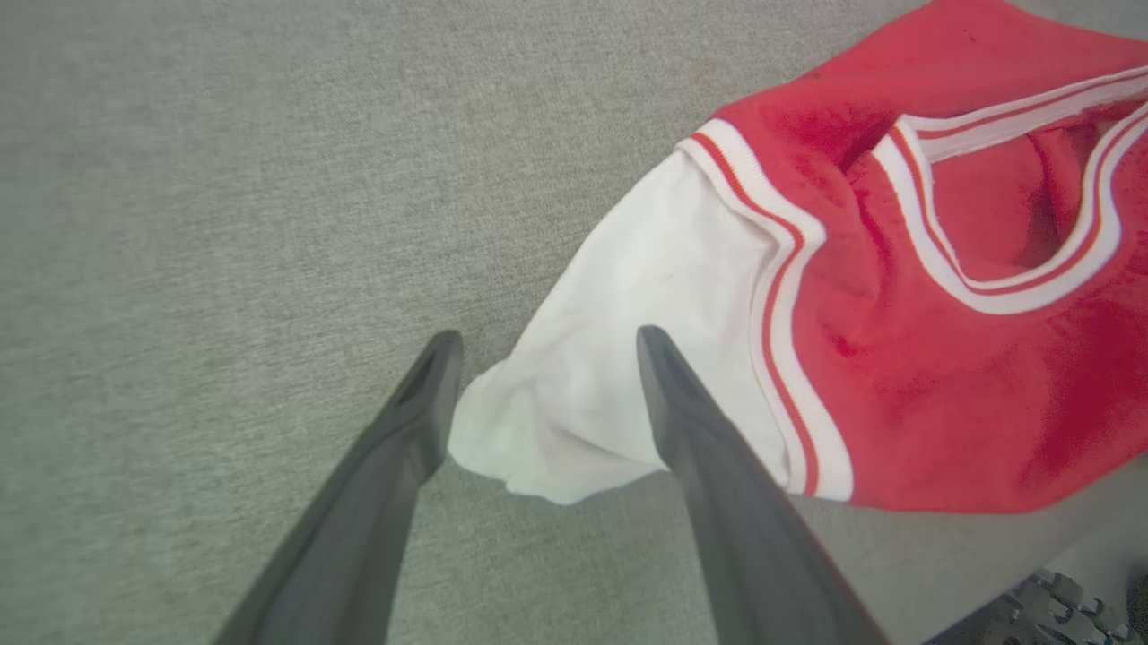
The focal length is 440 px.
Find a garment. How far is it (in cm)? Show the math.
Position in the image: (874, 247)
Edge pixels: (799, 79), (799, 492)
Apparent span = 492 - 79 = 413 px
Real span: about 13.9 cm
Depth = focal length * real span / apparent span = 440 * 13.9 / 413 = 14.8 cm
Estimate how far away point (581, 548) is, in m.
0.14
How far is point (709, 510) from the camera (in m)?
0.07
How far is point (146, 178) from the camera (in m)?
0.14
